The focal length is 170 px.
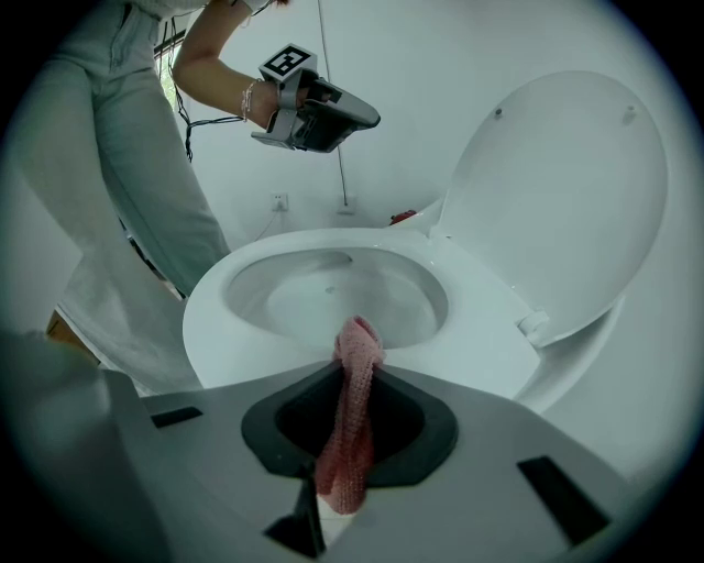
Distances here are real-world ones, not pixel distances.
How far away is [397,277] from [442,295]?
14.5 centimetres

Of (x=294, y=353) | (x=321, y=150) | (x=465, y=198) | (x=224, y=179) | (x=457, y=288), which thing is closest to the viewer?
(x=294, y=353)

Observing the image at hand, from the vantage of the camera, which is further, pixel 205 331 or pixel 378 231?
pixel 378 231

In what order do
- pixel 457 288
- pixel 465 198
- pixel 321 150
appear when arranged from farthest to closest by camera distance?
pixel 465 198
pixel 321 150
pixel 457 288

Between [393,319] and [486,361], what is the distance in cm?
25.8

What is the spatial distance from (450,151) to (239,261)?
1.048 m

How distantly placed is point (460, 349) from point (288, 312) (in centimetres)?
29.5

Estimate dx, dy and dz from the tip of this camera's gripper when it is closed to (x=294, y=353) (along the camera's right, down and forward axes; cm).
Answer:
(-3.9, 0.5, 1.6)

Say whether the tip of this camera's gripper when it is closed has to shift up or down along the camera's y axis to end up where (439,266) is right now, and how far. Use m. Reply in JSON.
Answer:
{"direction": "up", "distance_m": 0.076}

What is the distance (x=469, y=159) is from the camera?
27.0 centimetres

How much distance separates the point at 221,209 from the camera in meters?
0.771

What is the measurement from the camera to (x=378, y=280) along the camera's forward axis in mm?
389

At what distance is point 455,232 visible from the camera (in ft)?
1.030

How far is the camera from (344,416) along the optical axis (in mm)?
86

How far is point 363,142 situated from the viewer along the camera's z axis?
0.660 m

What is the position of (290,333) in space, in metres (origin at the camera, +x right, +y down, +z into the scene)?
(-0.116, 0.101, 0.299)

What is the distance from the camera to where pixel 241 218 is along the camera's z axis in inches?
31.91

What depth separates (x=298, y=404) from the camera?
2.42 inches

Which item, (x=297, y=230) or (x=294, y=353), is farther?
(x=297, y=230)

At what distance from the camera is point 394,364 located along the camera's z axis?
12.1 centimetres

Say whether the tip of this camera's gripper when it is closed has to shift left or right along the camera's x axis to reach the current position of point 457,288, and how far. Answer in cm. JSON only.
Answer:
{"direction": "right", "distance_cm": 14.8}

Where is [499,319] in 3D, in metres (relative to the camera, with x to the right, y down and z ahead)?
(0.162, 0.042, 0.144)

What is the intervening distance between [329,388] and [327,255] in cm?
32.5

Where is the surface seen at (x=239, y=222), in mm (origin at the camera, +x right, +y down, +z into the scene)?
(-645, -334, 821)

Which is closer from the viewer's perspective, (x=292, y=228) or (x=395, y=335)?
(x=395, y=335)

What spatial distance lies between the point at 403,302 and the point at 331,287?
0.166m

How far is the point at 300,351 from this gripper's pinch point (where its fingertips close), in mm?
39
